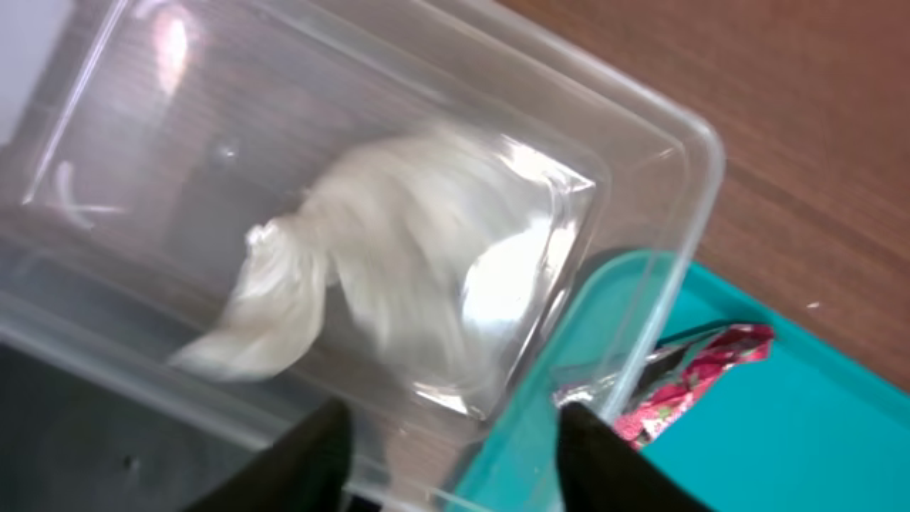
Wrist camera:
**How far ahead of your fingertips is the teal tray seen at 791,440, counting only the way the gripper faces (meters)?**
~0.142 m

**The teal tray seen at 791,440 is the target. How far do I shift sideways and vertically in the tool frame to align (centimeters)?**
right 21.5 cm / down 16.2 cm

